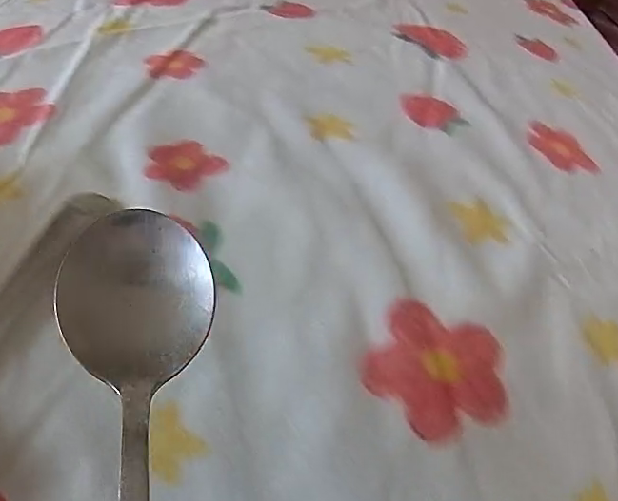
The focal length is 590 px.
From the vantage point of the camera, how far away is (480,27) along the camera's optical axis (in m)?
0.418

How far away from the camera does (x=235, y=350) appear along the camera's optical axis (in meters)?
0.193

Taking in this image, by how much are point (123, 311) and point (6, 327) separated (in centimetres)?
7.3

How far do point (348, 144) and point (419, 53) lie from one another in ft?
0.417

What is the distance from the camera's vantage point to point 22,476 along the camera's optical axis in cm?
15.0

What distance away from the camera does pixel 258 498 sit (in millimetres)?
159

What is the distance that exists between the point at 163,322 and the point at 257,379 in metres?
0.051

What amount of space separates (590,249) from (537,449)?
117 mm

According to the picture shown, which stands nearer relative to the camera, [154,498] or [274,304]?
[154,498]

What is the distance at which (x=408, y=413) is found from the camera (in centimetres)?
18.6

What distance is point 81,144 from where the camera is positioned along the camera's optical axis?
260 mm

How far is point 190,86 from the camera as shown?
0.994 ft

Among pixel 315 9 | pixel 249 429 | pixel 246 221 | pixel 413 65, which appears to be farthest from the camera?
pixel 315 9

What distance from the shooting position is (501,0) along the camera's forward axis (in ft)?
1.564

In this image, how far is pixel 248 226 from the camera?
233 mm

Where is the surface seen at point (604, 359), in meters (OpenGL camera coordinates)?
(0.123, -0.035, -0.217)

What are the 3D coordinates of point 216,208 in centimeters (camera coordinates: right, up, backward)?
(-3.7, 1.7, -23.8)

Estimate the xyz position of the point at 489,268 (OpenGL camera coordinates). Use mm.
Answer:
(76, -4, -237)

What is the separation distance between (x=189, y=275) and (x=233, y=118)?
151mm

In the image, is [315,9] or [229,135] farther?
[315,9]

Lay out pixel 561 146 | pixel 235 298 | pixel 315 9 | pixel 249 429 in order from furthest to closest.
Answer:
1. pixel 315 9
2. pixel 561 146
3. pixel 235 298
4. pixel 249 429

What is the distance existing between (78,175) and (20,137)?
4.9 cm

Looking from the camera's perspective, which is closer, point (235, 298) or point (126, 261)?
point (126, 261)
